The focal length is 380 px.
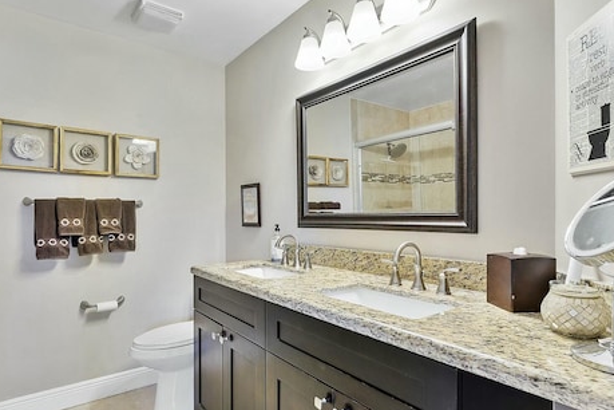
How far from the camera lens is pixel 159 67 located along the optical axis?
2767 mm

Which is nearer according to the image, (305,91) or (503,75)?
(503,75)

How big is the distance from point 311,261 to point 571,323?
1412 millimetres

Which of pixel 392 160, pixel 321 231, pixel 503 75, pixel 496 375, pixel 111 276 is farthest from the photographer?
pixel 111 276

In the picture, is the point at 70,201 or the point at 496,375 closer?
the point at 496,375

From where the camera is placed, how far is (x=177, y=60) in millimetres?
2843

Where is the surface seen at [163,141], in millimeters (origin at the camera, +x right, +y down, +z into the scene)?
(-1041, -461, 2777)

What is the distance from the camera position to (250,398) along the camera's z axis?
153cm

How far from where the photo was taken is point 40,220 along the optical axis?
2.26 meters

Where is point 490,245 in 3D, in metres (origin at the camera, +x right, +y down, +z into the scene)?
(0.66, 0.15, 1.33)

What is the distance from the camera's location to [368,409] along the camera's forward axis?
39.1 inches

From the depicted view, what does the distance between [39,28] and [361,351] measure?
8.68 feet

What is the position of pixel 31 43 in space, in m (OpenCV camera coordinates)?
(-1.65, -0.96, 2.31)

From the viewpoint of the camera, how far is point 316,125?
7.09 feet

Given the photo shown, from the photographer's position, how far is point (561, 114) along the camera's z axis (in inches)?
43.4

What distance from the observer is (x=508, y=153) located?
4.18ft

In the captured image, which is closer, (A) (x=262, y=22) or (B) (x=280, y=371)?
(B) (x=280, y=371)

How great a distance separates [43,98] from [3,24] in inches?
17.0

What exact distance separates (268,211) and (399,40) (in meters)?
1.35

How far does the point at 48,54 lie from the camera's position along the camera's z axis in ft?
7.75

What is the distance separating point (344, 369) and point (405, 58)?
50.1 inches

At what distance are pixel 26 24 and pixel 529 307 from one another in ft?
9.67

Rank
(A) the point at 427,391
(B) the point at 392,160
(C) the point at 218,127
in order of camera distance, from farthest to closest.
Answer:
1. (C) the point at 218,127
2. (B) the point at 392,160
3. (A) the point at 427,391
